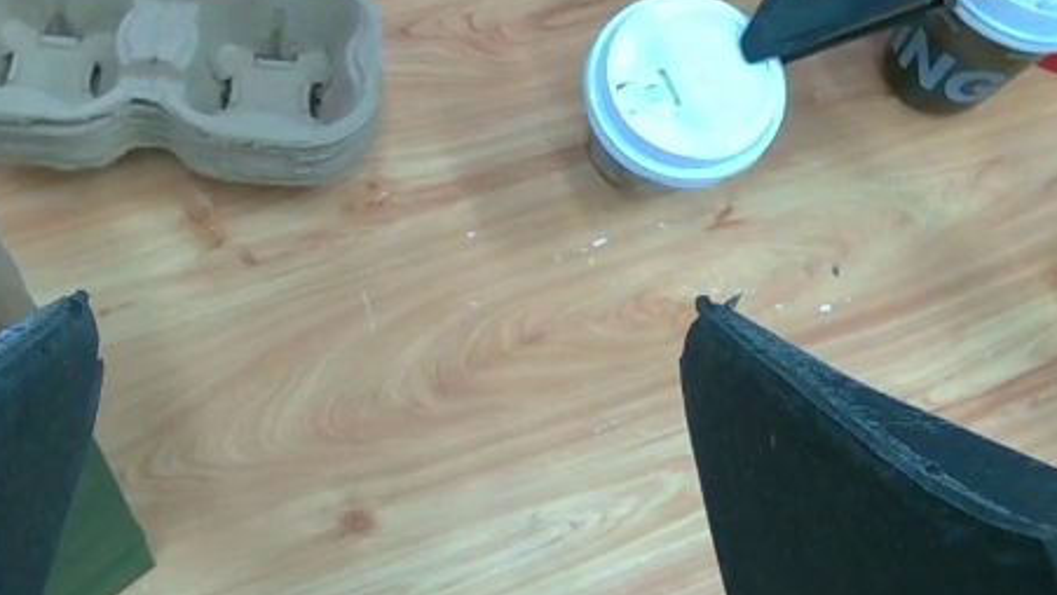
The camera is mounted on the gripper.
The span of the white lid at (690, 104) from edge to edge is 7.4 cm.
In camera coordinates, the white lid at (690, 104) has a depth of 44.5 cm.
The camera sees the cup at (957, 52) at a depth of 56.1 cm.
